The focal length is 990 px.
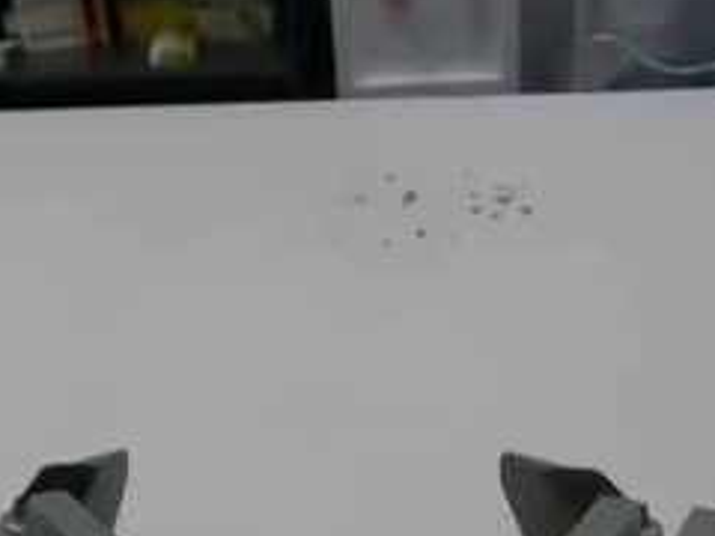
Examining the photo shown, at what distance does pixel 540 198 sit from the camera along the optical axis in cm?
59.0

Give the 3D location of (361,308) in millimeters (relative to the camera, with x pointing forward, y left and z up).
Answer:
(511, -1, -20)

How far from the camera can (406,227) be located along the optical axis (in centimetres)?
57.5

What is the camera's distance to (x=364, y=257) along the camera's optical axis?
21.65 inches

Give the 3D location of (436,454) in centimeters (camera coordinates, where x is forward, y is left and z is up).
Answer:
(41.7, -3.2, -7.7)

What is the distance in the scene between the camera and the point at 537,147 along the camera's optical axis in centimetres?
64.7

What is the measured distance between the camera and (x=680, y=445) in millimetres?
415

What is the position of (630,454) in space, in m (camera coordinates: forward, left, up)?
(0.412, -0.109, -0.075)

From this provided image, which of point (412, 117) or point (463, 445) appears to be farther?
point (412, 117)

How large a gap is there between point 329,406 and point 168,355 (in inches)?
3.63

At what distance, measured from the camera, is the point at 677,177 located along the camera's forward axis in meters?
0.599

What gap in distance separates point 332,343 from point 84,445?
128 millimetres

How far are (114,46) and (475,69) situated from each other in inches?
28.20

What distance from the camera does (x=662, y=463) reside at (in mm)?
407

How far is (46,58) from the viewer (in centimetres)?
184.0

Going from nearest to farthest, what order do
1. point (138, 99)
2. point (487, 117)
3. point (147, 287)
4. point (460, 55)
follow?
point (147, 287) < point (487, 117) < point (460, 55) < point (138, 99)

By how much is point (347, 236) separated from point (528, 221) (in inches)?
4.05

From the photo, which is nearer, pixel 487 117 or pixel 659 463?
pixel 659 463

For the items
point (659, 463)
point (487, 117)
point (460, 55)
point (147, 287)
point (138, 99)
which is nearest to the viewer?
point (659, 463)

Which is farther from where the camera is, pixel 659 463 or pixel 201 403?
pixel 201 403

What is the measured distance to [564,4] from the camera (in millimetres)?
1867

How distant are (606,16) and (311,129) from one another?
1.329m

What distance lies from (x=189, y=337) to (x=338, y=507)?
0.142 meters
